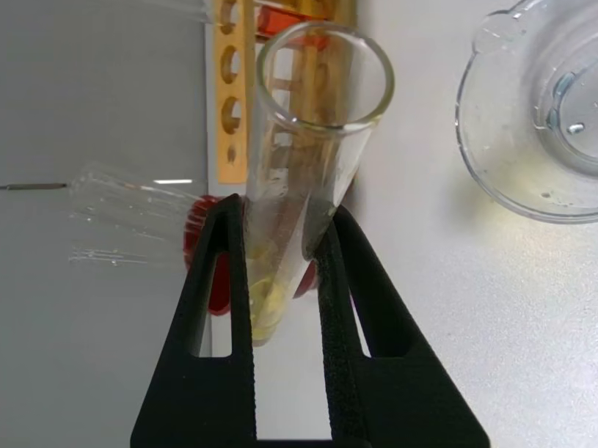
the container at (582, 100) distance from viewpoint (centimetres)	21.9
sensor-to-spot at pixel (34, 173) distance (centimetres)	40.2
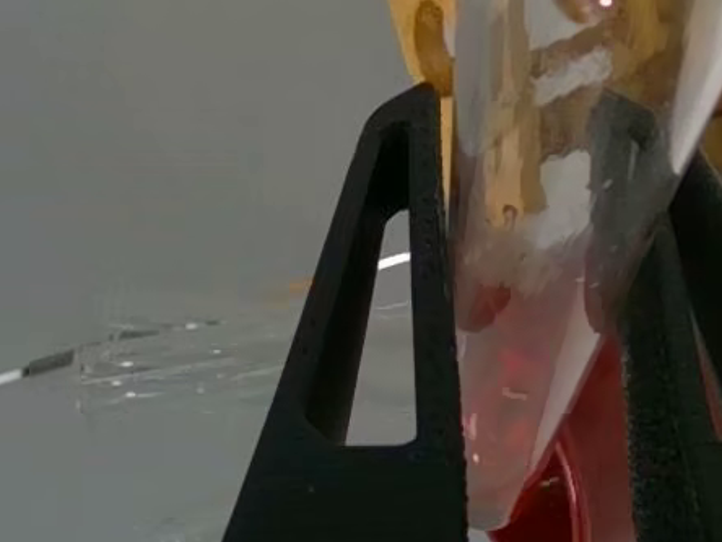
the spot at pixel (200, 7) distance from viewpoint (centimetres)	43.1
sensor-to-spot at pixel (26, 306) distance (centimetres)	41.2
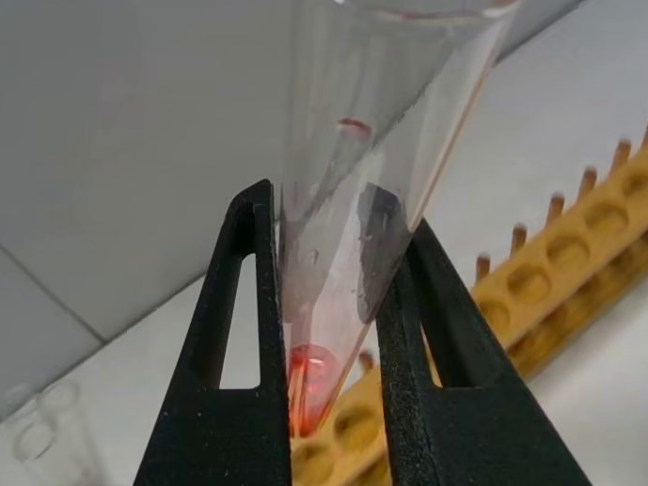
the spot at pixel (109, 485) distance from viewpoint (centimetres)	40.0
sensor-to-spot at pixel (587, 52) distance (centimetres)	54.4
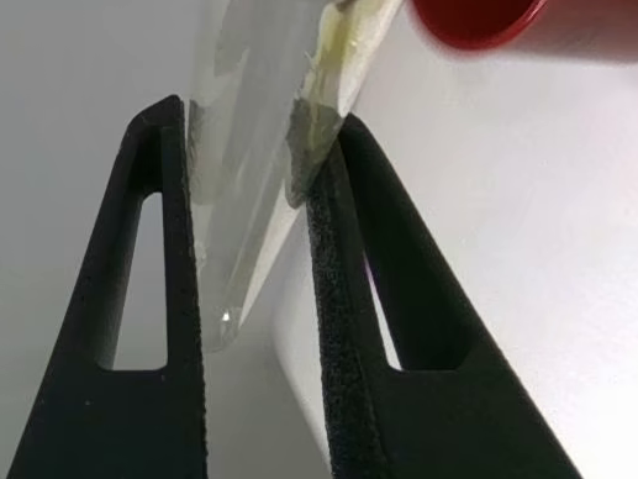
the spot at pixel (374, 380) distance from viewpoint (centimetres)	8.4
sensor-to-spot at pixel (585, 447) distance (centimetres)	35.2
